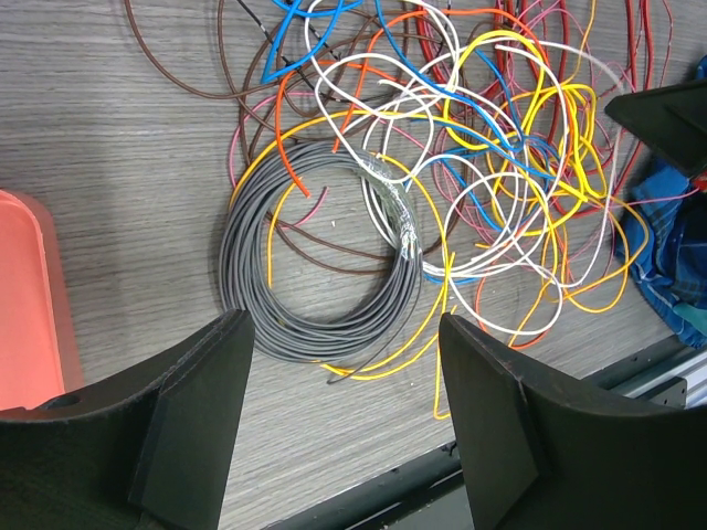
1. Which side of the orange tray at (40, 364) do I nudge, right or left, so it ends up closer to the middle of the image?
left
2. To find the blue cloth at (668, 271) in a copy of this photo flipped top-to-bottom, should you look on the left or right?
right
